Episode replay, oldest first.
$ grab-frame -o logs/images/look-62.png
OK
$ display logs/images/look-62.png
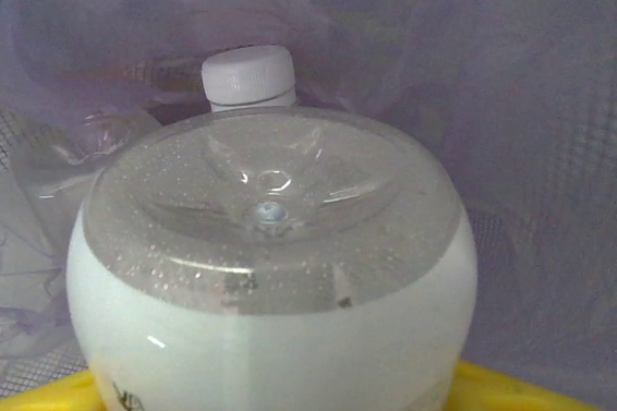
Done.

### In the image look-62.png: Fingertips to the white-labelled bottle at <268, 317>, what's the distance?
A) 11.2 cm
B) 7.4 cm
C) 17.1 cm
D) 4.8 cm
D

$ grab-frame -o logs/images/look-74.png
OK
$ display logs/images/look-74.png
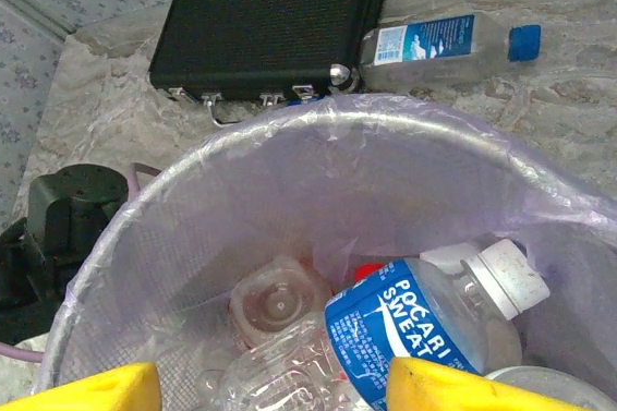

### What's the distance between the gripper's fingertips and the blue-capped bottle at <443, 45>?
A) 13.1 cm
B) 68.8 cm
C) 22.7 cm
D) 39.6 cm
D

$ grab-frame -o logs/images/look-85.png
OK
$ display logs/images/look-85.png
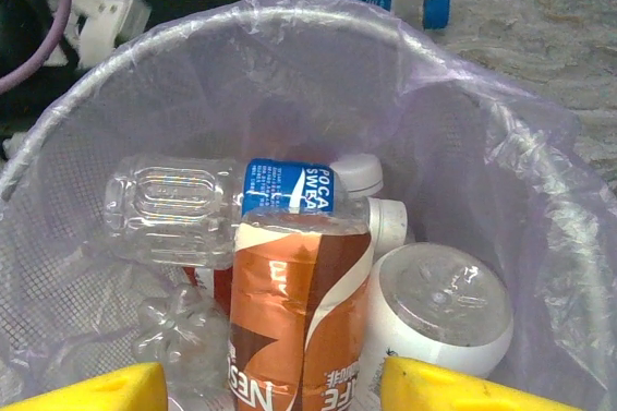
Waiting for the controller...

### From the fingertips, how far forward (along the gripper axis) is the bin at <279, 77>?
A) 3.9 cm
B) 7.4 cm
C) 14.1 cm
C

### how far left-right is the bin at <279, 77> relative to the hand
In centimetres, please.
0.4 cm to the right

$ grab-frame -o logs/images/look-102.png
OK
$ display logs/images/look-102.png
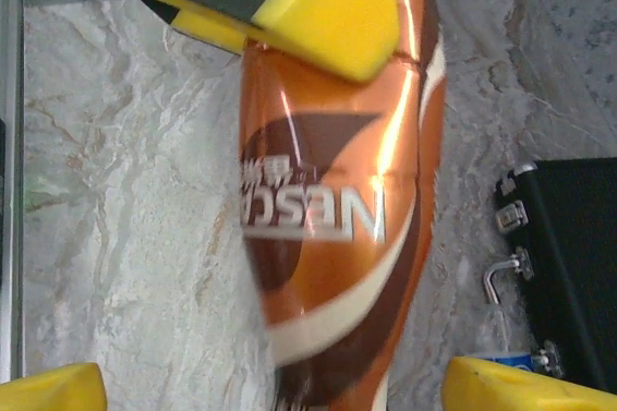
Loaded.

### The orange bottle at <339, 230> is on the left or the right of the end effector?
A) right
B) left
A

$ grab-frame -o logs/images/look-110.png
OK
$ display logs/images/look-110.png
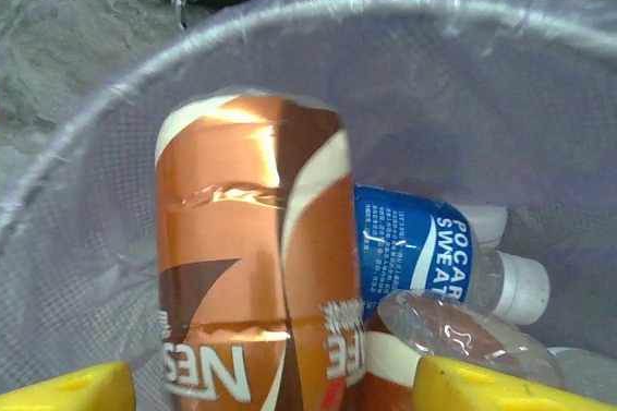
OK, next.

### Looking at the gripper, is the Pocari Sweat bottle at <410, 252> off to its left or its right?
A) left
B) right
B

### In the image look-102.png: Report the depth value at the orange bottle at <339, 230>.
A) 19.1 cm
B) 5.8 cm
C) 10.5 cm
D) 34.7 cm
C

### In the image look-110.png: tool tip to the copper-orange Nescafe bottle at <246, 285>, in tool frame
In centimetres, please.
0.6 cm to the left, 1.5 cm up, 1.5 cm forward

